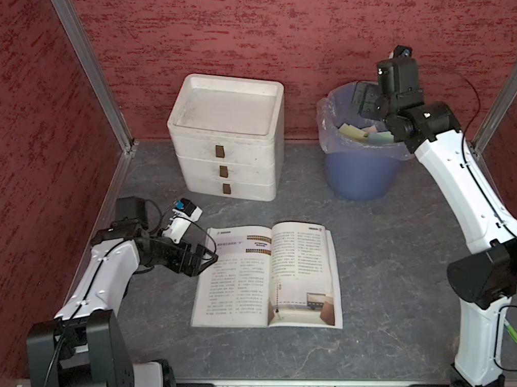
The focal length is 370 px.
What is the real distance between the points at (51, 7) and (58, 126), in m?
0.28
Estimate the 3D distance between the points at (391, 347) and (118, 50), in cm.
102.8
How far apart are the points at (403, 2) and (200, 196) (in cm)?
75.1
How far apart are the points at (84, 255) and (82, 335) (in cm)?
64.5
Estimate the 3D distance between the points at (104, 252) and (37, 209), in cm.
37.9
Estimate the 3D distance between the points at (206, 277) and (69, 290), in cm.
36.8
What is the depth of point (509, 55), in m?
1.02
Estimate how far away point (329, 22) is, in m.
0.94
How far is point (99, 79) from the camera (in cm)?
105.2
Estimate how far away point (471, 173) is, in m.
0.54
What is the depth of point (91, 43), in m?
0.99
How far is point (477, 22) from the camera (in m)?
0.94
